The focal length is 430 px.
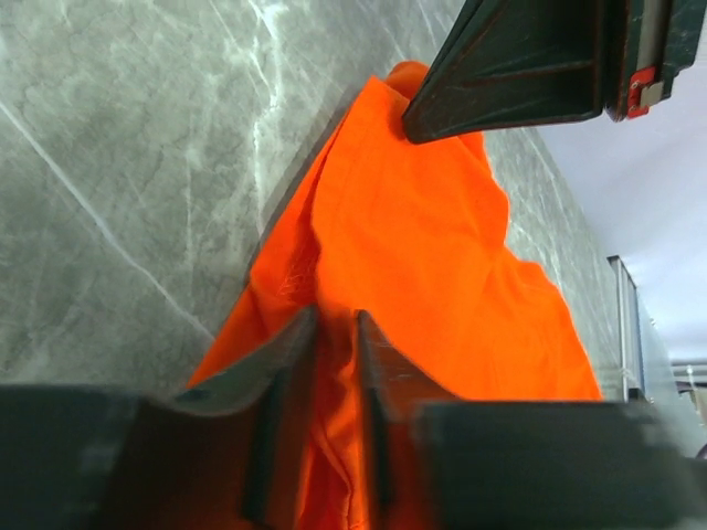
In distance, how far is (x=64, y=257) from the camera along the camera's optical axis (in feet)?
0.384

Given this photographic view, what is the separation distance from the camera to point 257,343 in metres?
0.149

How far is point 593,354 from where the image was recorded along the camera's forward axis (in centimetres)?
43.5

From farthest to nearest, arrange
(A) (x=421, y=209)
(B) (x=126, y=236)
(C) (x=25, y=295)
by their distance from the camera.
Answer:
(A) (x=421, y=209) > (B) (x=126, y=236) > (C) (x=25, y=295)

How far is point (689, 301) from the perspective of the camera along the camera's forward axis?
627mm

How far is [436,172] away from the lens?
9.01 inches

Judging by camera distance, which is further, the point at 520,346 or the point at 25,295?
the point at 520,346

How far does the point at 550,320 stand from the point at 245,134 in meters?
0.275

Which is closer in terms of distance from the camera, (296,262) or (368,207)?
(296,262)

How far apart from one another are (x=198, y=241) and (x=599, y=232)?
57.7cm

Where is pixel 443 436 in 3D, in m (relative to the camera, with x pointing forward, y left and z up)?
(0.032, -0.007, -0.012)

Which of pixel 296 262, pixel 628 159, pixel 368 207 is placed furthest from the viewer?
pixel 628 159

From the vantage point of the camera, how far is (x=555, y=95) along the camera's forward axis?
0.575ft

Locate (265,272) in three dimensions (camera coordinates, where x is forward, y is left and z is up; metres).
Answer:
(0.158, 0.032, -0.002)

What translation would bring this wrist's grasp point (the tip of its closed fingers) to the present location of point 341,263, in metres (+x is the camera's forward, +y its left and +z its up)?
(0.029, -0.002, 0.020)

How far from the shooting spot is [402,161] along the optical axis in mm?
215

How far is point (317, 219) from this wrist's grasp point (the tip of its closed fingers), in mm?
45

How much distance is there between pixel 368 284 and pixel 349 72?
0.399ft

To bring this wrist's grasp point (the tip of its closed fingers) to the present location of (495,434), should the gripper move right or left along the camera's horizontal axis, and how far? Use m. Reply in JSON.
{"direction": "right", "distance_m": 0.017}

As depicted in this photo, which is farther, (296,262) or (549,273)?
(549,273)

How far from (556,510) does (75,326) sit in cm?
12.4

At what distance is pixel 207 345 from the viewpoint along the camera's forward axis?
0.141 metres

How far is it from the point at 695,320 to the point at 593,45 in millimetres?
683

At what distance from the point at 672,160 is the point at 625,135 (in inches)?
2.46

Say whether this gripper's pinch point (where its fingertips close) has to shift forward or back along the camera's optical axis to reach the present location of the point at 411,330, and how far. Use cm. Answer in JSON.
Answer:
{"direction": "forward", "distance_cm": 5.2}

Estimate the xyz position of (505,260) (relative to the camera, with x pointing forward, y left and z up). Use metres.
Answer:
(0.300, -0.107, 0.005)

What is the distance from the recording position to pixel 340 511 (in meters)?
0.141
